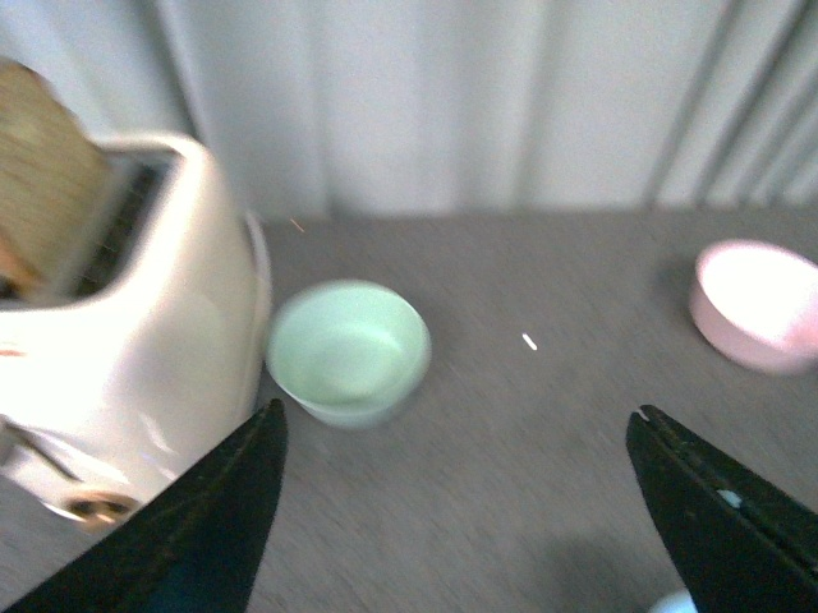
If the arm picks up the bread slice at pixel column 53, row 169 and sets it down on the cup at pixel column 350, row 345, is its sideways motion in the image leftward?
no
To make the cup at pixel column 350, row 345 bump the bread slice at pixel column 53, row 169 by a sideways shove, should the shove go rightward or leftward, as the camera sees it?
leftward
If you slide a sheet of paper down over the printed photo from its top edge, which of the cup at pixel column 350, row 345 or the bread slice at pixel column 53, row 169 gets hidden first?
the bread slice
